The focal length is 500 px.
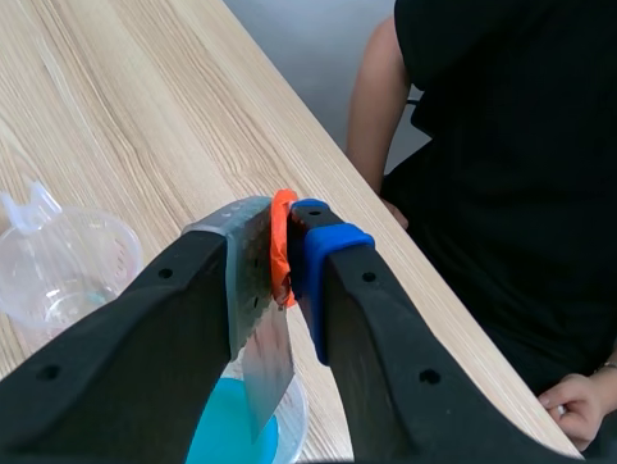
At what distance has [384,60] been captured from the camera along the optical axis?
69.7 centimetres

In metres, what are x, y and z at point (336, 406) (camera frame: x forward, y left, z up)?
(0.428, -0.023, -0.147)

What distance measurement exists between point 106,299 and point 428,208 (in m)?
0.46

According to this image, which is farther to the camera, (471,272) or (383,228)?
(471,272)

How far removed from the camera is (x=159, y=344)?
0.08 metres

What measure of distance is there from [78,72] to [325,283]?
1.783ft

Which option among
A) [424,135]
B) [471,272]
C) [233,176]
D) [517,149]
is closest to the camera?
[233,176]

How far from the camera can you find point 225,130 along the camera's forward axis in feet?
1.84

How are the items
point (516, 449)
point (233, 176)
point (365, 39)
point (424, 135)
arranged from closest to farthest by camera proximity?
point (516, 449) → point (233, 176) → point (365, 39) → point (424, 135)

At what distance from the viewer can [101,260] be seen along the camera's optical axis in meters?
0.41

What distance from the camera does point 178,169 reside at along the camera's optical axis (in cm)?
51.4

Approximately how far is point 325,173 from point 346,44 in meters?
0.42

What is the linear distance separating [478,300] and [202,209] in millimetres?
406

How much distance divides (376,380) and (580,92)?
0.59 m

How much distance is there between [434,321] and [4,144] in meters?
0.45

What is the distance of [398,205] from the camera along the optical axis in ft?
2.58

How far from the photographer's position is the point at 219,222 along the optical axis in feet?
0.36

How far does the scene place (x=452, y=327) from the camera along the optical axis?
19.77 inches

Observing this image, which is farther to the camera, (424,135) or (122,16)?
(424,135)

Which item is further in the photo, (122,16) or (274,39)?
(274,39)

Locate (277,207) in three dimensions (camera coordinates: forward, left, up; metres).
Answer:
(0.123, 0.008, 0.006)

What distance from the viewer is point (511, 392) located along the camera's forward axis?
48.1 centimetres

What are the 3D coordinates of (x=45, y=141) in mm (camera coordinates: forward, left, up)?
(488, 254, 87)
